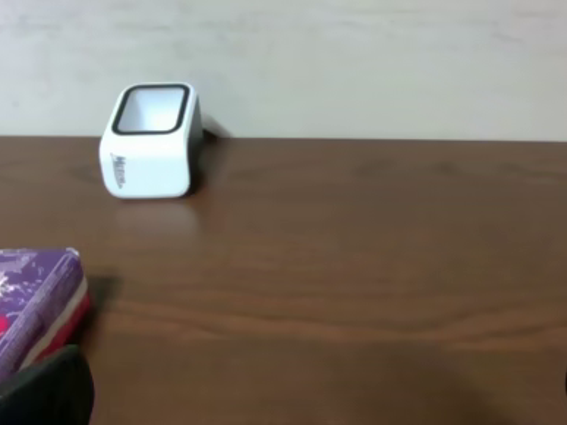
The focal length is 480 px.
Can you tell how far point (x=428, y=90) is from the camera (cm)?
Around 56.7 cm
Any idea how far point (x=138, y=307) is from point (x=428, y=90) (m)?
Around 0.413 m
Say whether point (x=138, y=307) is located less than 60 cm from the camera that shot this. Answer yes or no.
Yes
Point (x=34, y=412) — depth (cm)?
Around 8.0 cm
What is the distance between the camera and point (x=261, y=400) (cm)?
Around 28.4 cm
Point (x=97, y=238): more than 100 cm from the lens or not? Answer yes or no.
No
